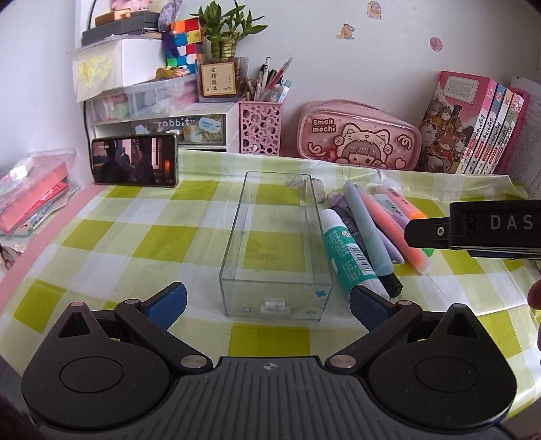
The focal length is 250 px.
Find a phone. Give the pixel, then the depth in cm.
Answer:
(135, 159), 31.9 cm

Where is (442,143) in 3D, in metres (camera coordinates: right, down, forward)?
(0.298, -0.147, 0.343)

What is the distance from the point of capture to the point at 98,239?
0.781 feet

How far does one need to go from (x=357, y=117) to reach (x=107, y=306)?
1.322ft

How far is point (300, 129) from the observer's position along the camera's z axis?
374 millimetres

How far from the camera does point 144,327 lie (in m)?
0.07

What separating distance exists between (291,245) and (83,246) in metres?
0.23

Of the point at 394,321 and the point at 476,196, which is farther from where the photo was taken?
the point at 476,196

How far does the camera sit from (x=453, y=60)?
1.047 ft

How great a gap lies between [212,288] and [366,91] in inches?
16.89

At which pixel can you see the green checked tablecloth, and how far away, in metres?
[135,244], 0.236 metres

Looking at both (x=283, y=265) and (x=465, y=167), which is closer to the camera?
(x=283, y=265)

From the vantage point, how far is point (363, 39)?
0.34m

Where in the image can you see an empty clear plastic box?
[274,247]

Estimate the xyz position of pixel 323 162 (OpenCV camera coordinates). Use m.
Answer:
(0.078, -0.095, 0.352)

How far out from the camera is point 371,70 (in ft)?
1.22

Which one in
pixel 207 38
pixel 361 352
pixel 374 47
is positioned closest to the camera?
pixel 361 352

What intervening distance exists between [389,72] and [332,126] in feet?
0.60

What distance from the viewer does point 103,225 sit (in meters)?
0.26

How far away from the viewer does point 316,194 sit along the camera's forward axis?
12.24 inches
